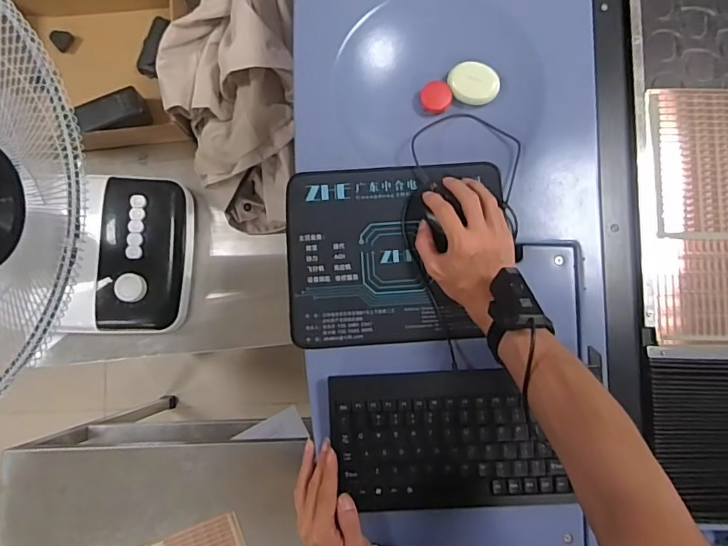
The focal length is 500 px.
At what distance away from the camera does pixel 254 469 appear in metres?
0.836

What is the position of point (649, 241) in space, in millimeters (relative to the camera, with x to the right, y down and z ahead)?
(333, -37, 577)

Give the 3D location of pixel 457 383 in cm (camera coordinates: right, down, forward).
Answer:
(10.2, 12.0, 53.7)

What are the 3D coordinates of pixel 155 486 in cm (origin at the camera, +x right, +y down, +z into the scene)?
(-34.1, 34.8, 81.0)

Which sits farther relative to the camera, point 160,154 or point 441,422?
point 160,154

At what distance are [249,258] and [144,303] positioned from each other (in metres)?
0.188

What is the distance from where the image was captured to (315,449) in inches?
22.20

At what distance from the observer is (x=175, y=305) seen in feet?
2.668

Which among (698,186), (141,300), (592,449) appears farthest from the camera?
(141,300)

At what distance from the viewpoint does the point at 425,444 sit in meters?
0.534

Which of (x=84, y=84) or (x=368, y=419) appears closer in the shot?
(x=368, y=419)

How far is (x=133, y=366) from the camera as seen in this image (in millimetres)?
1507

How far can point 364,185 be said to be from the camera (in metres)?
0.588

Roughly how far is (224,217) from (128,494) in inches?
19.02

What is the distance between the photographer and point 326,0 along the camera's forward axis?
0.609 meters

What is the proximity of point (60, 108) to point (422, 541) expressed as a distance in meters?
0.688

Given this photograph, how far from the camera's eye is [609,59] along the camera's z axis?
1.974ft

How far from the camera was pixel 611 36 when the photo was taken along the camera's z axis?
60.6cm

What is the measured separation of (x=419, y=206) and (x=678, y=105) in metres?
0.334

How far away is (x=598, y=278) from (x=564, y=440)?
0.836 ft

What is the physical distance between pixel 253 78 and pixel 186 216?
0.835 ft

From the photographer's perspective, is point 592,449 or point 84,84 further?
point 84,84

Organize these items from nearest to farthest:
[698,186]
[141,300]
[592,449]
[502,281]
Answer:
1. [592,449]
2. [502,281]
3. [698,186]
4. [141,300]
